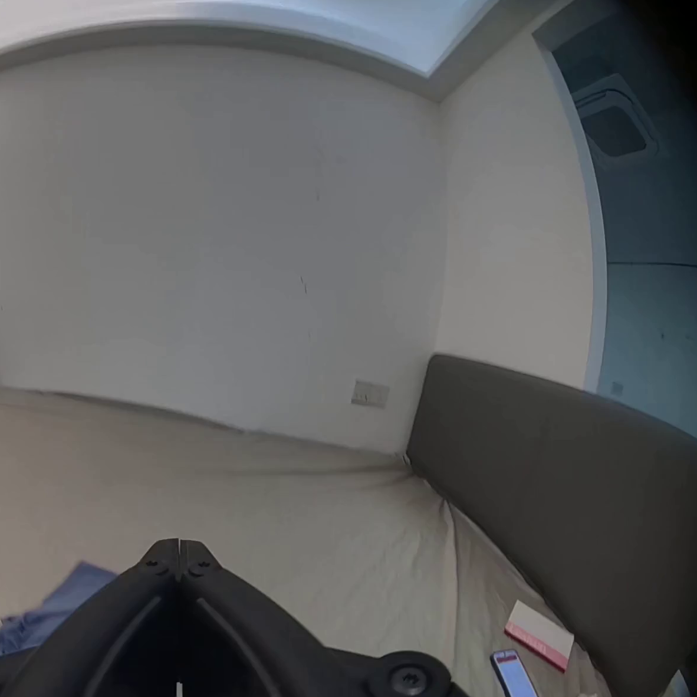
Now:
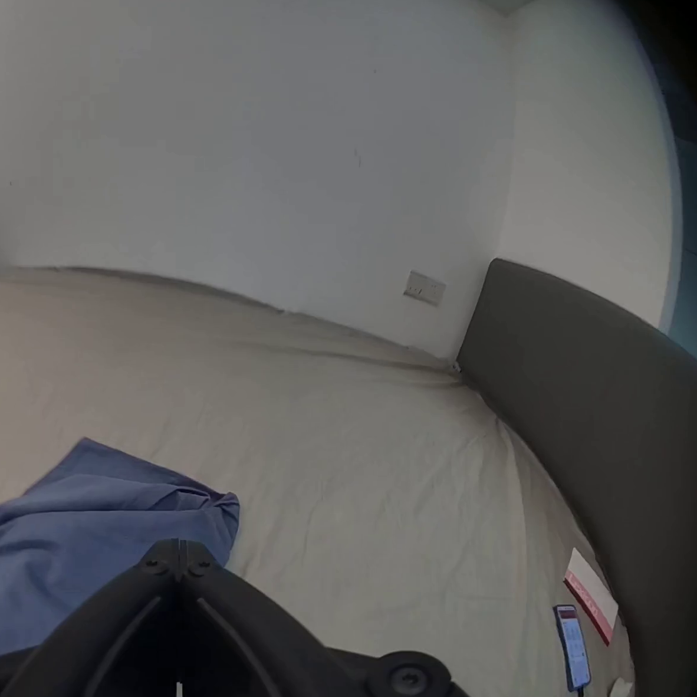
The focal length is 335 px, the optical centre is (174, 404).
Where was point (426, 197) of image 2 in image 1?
[366, 312]
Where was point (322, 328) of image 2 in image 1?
[278, 444]
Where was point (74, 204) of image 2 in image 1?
[58, 335]
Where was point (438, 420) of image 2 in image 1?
[378, 517]
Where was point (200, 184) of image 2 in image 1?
[168, 321]
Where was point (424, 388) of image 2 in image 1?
[369, 488]
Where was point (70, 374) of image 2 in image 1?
[65, 505]
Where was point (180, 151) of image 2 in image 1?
[150, 291]
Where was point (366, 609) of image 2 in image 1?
hidden
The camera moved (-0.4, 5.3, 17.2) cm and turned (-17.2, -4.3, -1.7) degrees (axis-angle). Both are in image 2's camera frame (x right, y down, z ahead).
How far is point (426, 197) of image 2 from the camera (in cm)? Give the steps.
Same point in image 1: (366, 312)
Lens distortion: too large to triangulate
Depth ≈ 85.0 cm
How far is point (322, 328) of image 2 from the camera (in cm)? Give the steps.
Same point in image 1: (278, 444)
Lens distortion: too large to triangulate
Depth ≈ 108.4 cm
